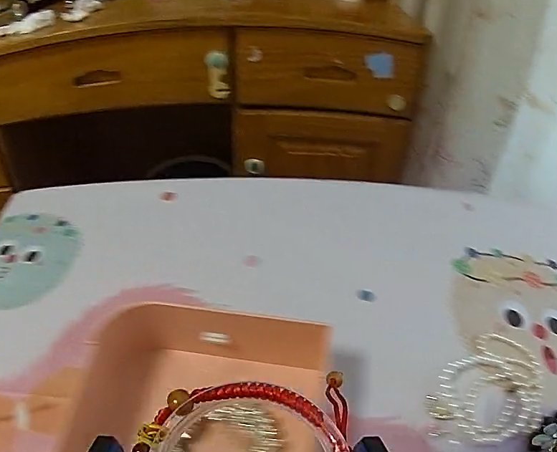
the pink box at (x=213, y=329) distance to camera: 25 cm
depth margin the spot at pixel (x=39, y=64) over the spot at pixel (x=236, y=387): 57 cm
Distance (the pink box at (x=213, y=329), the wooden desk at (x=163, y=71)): 62 cm
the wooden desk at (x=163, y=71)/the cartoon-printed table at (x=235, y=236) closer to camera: The cartoon-printed table
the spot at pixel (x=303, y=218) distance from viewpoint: 39 cm
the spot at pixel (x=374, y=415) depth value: 25 cm
